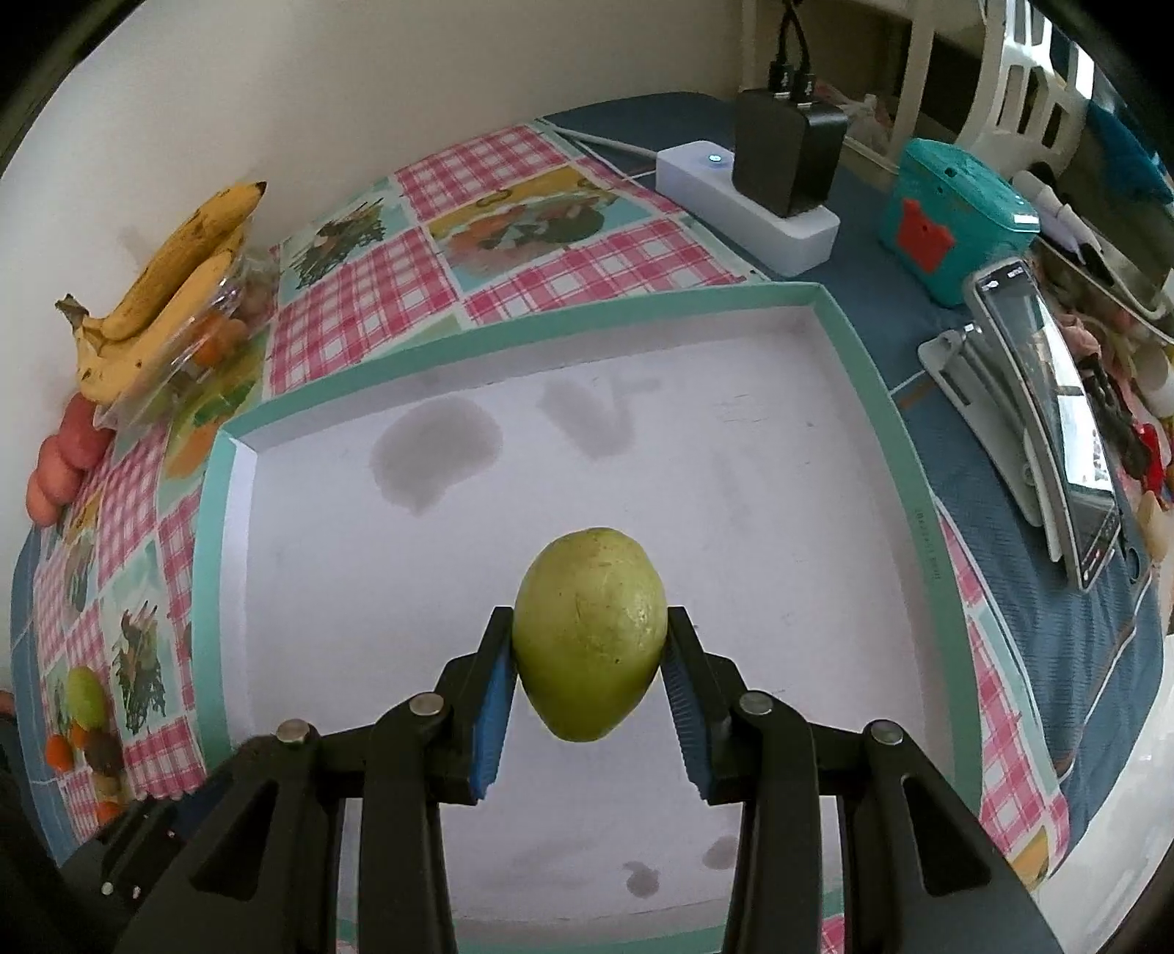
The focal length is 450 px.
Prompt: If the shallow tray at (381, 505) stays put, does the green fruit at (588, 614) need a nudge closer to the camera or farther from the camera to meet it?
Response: farther

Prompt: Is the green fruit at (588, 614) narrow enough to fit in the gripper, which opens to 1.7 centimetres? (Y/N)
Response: N

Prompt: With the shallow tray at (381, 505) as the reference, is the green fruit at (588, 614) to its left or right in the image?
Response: right

